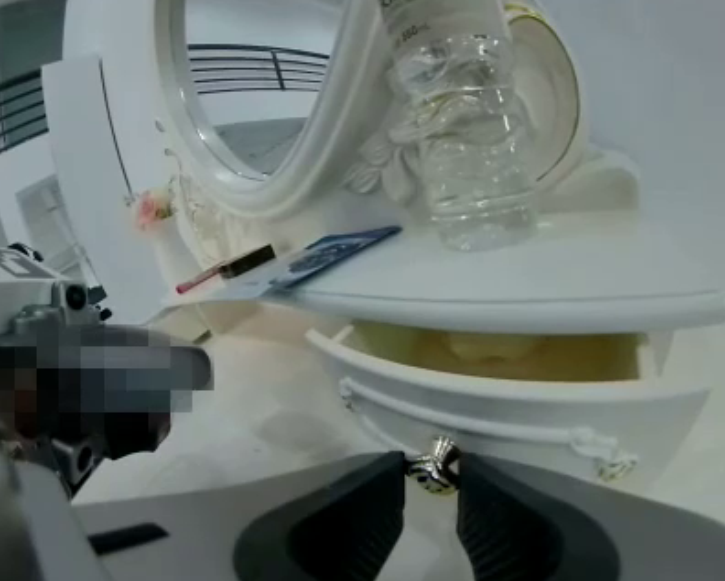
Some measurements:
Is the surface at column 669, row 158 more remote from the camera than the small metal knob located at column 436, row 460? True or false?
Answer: true
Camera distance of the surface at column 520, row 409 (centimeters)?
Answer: ~8 centimeters
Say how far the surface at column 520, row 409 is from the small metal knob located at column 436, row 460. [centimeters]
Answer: ~4 centimeters
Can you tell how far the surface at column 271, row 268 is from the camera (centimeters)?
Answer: ~28 centimeters
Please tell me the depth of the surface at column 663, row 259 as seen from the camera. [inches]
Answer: ~3 inches
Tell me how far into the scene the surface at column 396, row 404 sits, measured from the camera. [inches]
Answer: ~5 inches
